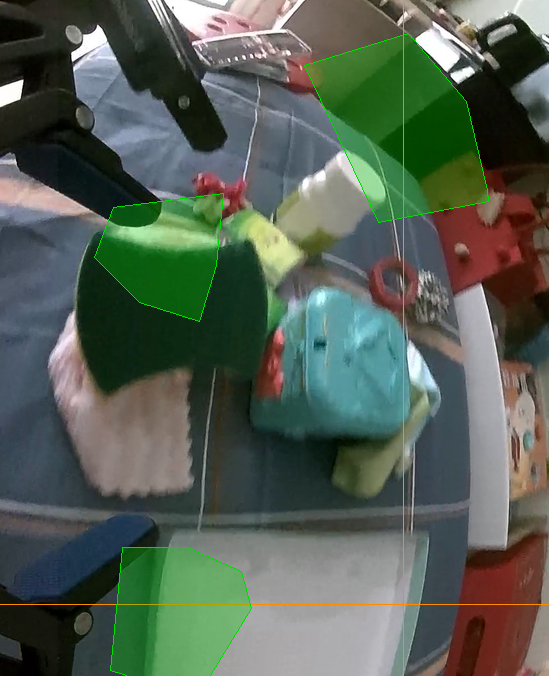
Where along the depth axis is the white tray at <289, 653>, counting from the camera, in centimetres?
17.6 centimeters
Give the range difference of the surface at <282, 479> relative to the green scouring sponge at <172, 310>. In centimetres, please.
7.2 centimeters
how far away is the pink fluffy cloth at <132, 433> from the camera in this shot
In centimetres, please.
16.9 centimeters
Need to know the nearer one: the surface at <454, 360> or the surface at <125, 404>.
The surface at <125, 404>
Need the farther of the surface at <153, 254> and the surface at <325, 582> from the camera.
The surface at <325, 582>
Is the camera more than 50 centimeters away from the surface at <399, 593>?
No
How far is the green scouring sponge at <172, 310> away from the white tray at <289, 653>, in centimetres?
25.3 centimeters
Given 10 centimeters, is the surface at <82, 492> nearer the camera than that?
No
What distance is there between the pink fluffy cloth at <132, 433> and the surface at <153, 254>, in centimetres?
9.4 centimeters
